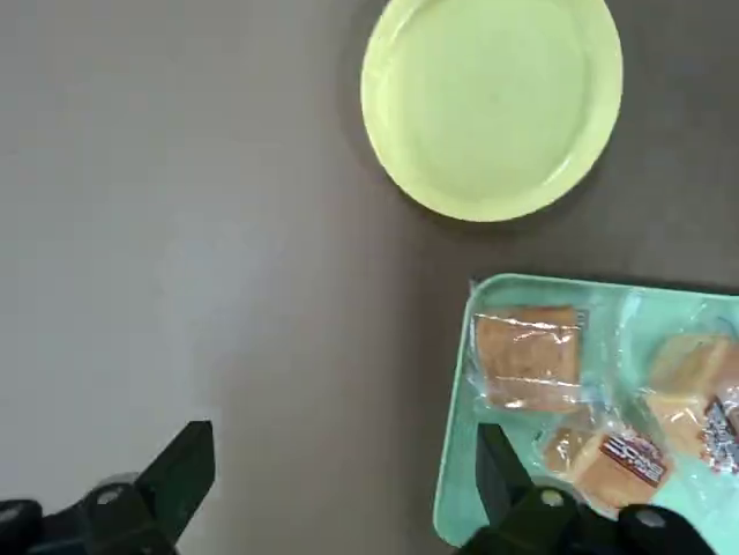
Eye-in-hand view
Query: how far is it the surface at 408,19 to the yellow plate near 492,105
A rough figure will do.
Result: The straight-line distance between the surface at 408,19 and the yellow plate near 492,105 is 0.09 m.
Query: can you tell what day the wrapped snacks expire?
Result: No, I can't tell the expiry date from this photo.
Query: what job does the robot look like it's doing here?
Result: Probably moving wrapped food between dishes
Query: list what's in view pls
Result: A yellow-green plate, a green tray, several plastic-wrapped bread or cake pieces, and black gripper fingers on a grey surface.
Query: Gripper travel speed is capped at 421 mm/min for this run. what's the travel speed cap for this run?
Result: The gripper's travel speed is capped at 421 mm/min.
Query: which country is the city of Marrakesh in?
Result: Morocco
